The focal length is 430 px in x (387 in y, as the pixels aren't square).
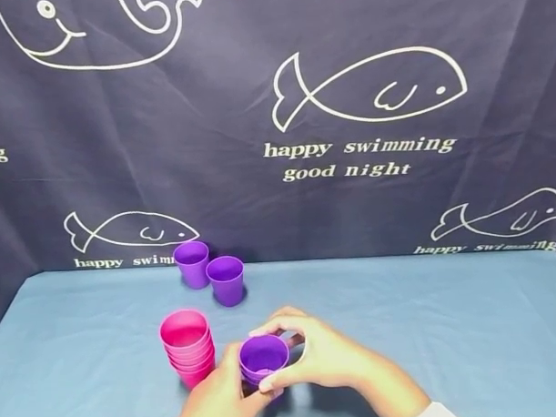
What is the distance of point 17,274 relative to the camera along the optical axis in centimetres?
76.2

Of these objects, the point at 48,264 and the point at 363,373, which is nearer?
the point at 363,373

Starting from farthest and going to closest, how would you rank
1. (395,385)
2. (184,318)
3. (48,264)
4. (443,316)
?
(48,264), (443,316), (184,318), (395,385)

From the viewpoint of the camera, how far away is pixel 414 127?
57.4 cm

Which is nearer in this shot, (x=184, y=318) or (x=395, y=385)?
(x=395, y=385)

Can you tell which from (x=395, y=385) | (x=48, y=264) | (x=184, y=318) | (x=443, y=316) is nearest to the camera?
(x=395, y=385)

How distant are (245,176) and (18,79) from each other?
32.2 cm

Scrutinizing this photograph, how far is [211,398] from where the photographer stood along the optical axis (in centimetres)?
47.3

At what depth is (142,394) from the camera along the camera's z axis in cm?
60.2

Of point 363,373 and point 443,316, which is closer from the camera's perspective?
point 363,373

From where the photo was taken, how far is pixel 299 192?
65.1 cm

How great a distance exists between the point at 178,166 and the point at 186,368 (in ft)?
0.998

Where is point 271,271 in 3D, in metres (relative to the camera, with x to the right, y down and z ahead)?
(-0.013, 0.130, 0.796)

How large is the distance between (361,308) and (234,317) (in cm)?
21.3

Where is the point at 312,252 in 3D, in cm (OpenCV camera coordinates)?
(6.2, 9.1, 79.5)

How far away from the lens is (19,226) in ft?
2.353

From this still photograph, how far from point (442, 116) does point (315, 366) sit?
379 millimetres

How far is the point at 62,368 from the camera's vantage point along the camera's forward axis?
633 mm

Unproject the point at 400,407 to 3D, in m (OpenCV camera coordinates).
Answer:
(0.132, 0.239, 0.469)

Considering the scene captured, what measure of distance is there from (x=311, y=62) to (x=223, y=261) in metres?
0.366

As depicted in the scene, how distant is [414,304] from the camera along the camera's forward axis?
0.719m

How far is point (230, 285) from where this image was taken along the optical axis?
2.307 ft

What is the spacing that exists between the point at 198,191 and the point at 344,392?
0.381 meters
